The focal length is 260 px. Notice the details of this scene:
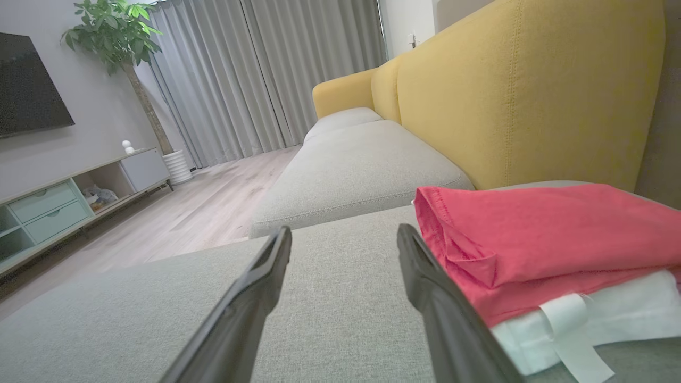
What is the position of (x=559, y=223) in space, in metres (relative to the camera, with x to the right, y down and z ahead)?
(0.164, 0.008, 0.193)

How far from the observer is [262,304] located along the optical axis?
79 mm

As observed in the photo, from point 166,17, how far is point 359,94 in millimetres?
2610

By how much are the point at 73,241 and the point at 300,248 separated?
2685 millimetres

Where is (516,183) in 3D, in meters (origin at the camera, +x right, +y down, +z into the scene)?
(0.359, -0.060, 0.531)

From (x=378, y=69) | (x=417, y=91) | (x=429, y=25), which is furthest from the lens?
(x=378, y=69)

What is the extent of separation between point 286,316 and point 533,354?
196 mm

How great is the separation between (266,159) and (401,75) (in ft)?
7.288

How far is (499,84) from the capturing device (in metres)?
0.479

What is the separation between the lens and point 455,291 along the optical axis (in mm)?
74

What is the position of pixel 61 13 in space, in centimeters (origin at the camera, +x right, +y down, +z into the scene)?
(-254.3, -181.7, 217.0)

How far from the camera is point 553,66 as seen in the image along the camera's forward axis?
1.404ft

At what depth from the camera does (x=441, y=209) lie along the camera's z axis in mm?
225

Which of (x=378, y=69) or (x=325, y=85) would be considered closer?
(x=378, y=69)

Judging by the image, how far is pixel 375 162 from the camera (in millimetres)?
710

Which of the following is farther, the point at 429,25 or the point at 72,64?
the point at 72,64

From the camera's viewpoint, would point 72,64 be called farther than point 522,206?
Yes

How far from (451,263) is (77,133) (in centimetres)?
320.3

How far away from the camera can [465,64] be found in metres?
0.585

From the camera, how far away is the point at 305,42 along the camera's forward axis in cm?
314.0

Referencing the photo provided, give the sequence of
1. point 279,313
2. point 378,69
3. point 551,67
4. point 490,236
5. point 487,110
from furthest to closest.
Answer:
point 378,69, point 487,110, point 551,67, point 279,313, point 490,236

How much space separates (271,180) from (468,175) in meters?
1.832

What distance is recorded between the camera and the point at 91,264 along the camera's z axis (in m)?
1.500
